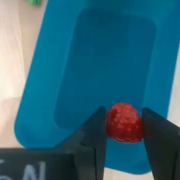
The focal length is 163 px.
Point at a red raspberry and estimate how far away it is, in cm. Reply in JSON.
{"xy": [123, 122], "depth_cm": 9.5}
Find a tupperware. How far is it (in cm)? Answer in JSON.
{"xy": [110, 55], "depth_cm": 21.6}
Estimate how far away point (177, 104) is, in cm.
20.9
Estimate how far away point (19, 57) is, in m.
0.217
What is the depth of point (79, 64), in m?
0.215
